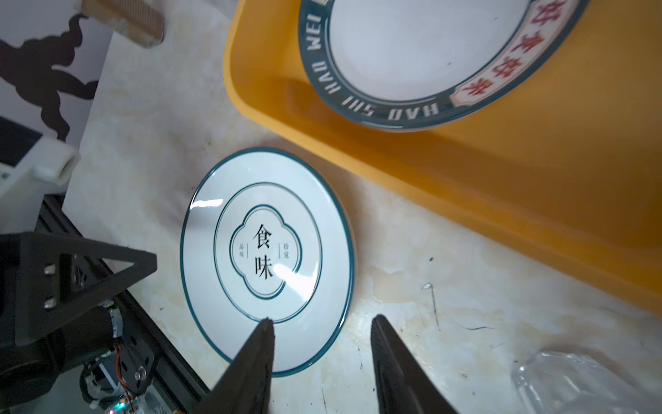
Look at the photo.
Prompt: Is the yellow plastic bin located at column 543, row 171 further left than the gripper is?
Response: no

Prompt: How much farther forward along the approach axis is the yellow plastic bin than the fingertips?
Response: about 8.8 cm

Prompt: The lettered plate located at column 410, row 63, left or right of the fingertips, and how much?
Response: right: 7.1 cm

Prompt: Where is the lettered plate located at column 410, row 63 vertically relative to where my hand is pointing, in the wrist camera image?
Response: up: 9.3 cm

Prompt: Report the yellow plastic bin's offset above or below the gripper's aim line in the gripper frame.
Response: up: 3.0 cm

